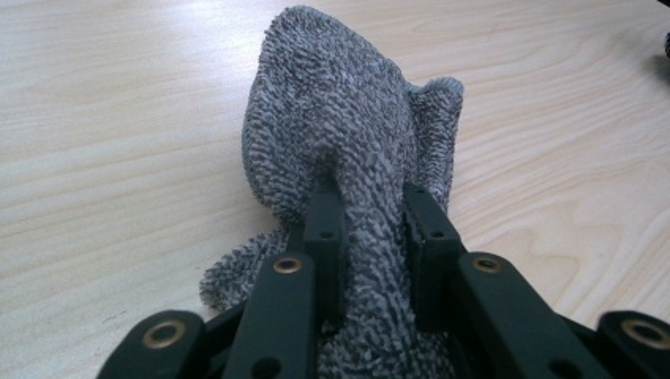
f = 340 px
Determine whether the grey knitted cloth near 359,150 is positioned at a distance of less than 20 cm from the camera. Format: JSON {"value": true}
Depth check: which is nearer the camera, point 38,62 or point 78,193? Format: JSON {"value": "point 78,193"}
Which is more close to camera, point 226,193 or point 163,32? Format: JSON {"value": "point 226,193"}
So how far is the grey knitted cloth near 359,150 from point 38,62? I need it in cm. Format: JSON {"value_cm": 18}
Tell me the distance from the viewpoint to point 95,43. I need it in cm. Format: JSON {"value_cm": 18}
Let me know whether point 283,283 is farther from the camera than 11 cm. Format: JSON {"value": false}
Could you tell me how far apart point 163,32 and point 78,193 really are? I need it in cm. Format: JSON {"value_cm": 11}
